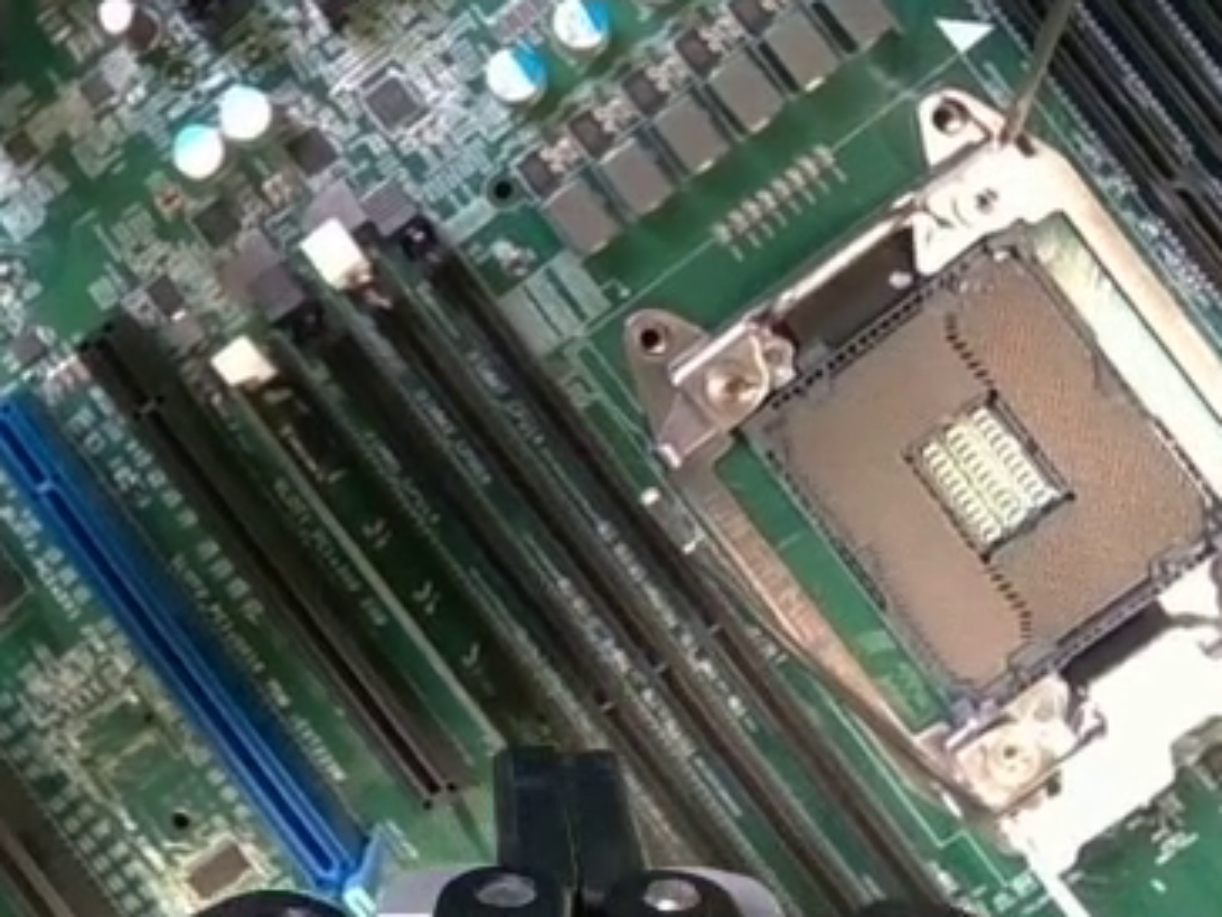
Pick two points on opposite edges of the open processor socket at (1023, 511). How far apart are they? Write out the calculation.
True span ≈ 8.7 cm
Edge pixels: (829, 258), (1197, 738)
Span in pixels = √((1197 - 829)² + (738 - 258)²) = 605 px
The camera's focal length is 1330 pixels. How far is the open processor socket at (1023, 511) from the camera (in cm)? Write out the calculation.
Distance from the camera = focal length · true span / span in pixels = 1330 · 8.7 / 605 = 19.1 cm
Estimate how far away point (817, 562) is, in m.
0.205
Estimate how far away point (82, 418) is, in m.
0.213
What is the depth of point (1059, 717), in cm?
20.0
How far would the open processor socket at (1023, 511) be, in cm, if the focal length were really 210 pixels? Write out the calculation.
Distance from the camera = focal length · true span / span in pixels = 210 · 8.7 / 605 = 3.0 cm
